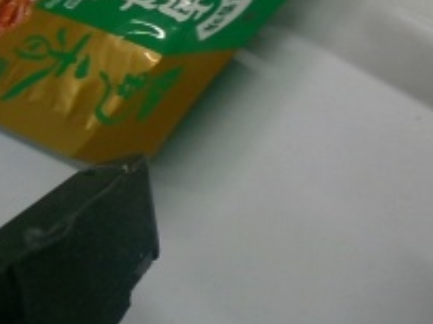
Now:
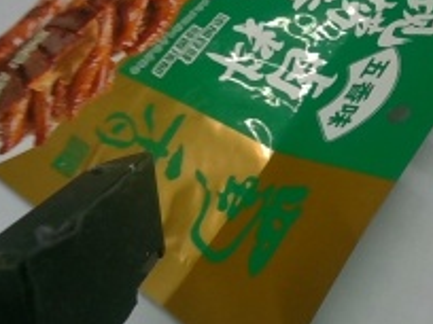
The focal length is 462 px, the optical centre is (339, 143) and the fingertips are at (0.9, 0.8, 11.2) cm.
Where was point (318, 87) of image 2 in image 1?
[198, 13]
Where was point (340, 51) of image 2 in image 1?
out of view
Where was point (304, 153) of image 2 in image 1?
[183, 51]
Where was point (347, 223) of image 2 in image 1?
[206, 81]
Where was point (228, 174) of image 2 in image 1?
[125, 72]
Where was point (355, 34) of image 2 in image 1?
out of view
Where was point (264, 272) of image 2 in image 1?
[144, 119]
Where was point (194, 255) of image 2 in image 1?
[96, 125]
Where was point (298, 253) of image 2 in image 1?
[171, 104]
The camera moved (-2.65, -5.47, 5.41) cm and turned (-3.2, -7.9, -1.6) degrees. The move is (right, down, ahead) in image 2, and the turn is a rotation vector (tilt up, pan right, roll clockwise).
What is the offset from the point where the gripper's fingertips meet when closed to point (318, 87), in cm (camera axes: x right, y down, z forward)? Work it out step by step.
Match in image 1: (198, 13)
Lens distortion: small
With the camera's turn undone = (198, 13) rotated by (3.2, 7.9, 1.6) degrees = (267, -14)
Parallax in y = -14 - 87 = -101 px
Pixels from centre = -14 - 143 = -157 px
Depth = (focal length * move down - pixels from centre * move ahead) / parallax = (462 * (-5.47) - (-157) * 5.41) / (-101) = (-2527.14 - (-849.37)) / (-101) = -1677.77 / (-101) = 16.6 cm
Right of the camera = (x - centre x) * depth / focal length = (318 - 339) * 16.6 / 462 = -0.8 cm
Down from the camera = (y - centre y) * depth / focal length = (87 - 143) * 16.6 / 462 = -2.0 cm
From the fingertips = (right, down, depth) - fingertips = (-0.8, -2.0, 16.6) - (0.9, 0.8, 11.2) = (-1.7, -2.8, 5.4) cm
If I closed now, would that point be between the fingertips? no
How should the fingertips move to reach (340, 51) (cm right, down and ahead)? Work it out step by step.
Match in image 1: out of view, so can't triangulate
Depth by eye ≈ 17.0 cm
Right of the camera = (x - centre x) * depth / focal length = (340 - 339) * 17.0 / 462 = 0.0 cm
Down from the camera = (y - centre y) * depth / focal length = (51 - 143) * 17.0 / 462 = -3.4 cm
From the fingertips = (right, down, depth) - fingertips = (0.0, -3.4, 17.0) - (0.9, 0.8, 11.2) = (-0.9, -4.2, 5.8) cm
If I closed now, would that point be between the fingertips? no
